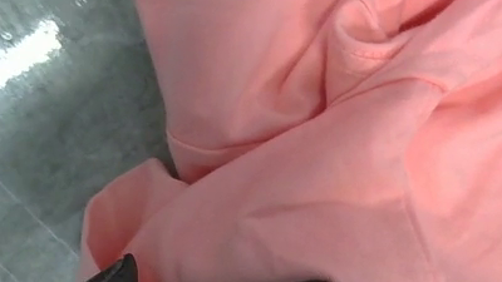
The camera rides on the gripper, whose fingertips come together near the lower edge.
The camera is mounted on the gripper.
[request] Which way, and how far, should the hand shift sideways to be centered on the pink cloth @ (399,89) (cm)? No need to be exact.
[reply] 6 cm right
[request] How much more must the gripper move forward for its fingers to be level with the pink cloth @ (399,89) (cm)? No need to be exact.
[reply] 5 cm
